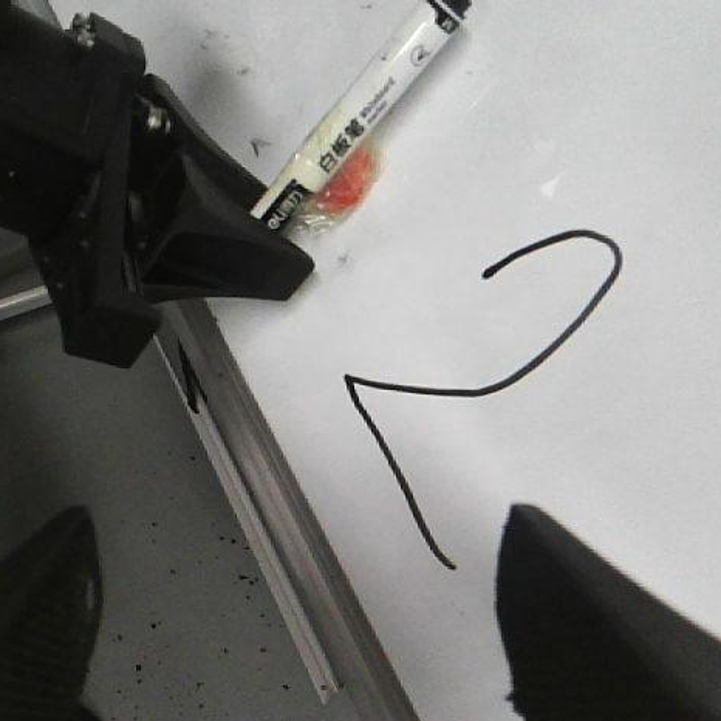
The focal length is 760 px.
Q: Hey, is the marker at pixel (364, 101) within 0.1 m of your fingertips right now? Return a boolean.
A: False
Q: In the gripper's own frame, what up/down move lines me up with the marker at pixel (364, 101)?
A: 0.061 m up
